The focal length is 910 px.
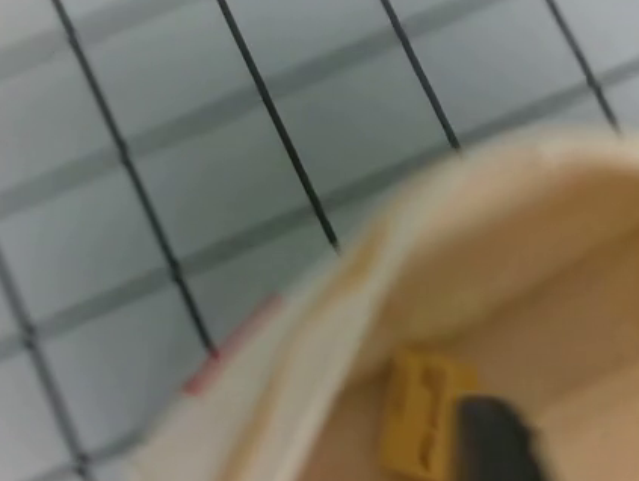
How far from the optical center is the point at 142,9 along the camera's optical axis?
309 millimetres

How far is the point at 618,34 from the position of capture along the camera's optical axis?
322 mm

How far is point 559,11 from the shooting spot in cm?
32.2

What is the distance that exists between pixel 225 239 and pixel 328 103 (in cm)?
5.8

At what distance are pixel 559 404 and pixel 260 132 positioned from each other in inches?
5.07

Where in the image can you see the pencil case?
(287, 359)

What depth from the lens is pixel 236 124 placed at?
0.304m

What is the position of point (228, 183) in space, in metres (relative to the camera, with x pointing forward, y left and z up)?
(0.300, 0.030, 0.019)

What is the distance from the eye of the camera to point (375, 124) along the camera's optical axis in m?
0.308

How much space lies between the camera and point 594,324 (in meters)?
0.294

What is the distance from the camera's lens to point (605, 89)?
31.6cm

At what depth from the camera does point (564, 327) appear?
0.294 metres

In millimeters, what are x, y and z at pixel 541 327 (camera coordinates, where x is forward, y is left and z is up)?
(294, -70, -27)

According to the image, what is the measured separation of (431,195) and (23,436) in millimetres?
158

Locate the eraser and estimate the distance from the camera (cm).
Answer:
(422, 416), 28.1 cm

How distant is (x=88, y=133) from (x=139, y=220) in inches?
1.35

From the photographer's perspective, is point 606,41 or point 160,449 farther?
point 606,41
